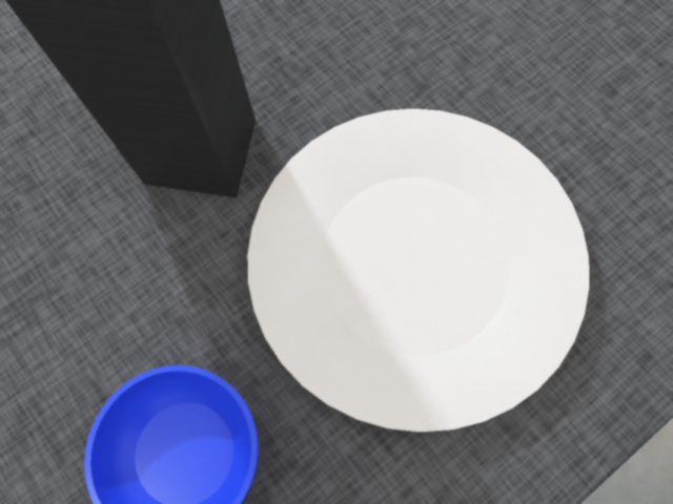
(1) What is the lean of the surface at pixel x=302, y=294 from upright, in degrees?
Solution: 71
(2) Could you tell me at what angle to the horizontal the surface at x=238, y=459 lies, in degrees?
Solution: 39
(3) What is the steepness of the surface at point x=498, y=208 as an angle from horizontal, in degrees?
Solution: 22
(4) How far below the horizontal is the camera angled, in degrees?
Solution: 71
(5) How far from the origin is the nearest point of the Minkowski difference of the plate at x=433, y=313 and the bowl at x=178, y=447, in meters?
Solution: 0.028
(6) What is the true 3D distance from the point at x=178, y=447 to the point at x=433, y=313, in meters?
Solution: 0.161
